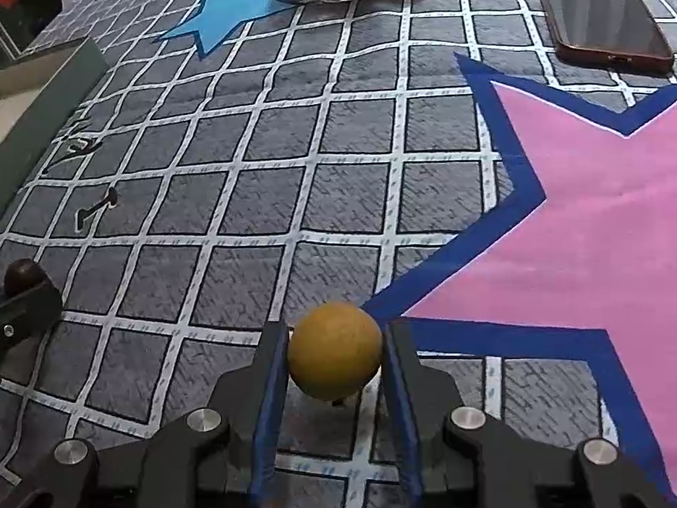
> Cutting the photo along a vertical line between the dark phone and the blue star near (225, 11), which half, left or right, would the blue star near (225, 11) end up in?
left
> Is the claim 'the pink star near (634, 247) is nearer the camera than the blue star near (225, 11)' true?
yes
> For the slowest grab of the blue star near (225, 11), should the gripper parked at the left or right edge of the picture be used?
right
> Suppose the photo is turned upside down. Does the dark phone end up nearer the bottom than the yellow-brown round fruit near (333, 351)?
yes
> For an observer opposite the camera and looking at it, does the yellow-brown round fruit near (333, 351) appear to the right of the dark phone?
yes
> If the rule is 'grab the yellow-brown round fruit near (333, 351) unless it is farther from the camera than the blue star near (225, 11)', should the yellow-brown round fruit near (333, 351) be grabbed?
yes
